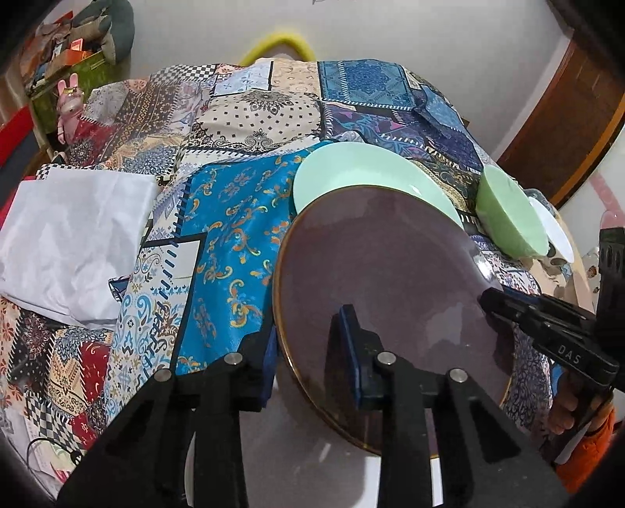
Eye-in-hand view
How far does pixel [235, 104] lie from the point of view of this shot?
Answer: 13.7 inches
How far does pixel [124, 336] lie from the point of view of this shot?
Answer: 6.2 inches
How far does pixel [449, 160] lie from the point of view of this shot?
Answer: 14.1 inches
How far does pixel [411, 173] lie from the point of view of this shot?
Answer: 10.1 inches
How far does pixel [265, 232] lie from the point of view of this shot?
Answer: 6.9 inches
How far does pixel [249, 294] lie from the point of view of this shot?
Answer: 5.8 inches
